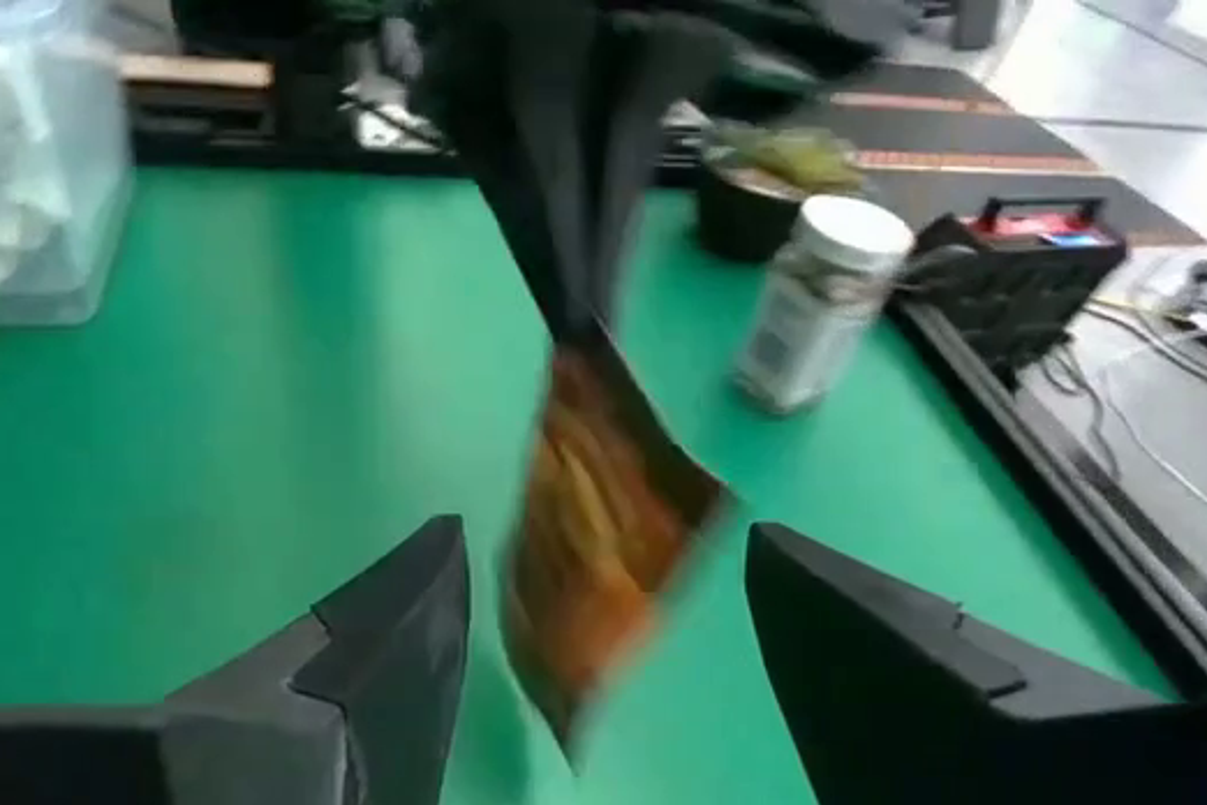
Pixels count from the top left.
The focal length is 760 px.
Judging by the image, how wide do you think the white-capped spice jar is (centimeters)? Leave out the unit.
5.3

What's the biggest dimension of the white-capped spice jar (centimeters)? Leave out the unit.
11.4

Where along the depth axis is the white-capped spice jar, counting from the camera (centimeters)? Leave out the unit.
35.0

